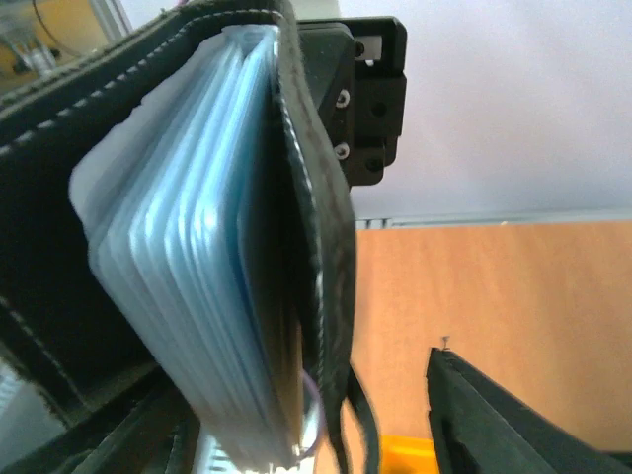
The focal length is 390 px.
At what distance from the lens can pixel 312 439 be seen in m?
0.454

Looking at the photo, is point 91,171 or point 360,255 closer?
point 91,171

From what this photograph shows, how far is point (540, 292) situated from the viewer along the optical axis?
21.36 inches

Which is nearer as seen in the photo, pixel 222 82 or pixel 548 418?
pixel 222 82

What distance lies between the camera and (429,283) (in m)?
0.588

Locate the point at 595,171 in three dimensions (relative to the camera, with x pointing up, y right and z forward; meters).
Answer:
(0.104, 0.470, 0.639)

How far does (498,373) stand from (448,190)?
0.345 metres

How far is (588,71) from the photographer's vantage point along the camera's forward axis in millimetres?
538

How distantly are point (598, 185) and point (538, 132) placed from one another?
6.17 inches

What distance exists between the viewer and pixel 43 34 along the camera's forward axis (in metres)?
0.661

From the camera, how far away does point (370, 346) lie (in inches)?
20.92

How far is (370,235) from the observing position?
0.685 meters

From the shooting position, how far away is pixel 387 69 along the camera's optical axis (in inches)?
6.39

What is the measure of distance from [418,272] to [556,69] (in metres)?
0.349

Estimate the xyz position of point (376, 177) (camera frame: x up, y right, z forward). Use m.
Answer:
(0.026, 0.029, 0.176)

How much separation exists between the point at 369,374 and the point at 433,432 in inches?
17.29

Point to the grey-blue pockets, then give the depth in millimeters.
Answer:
[188,285], 45 millimeters
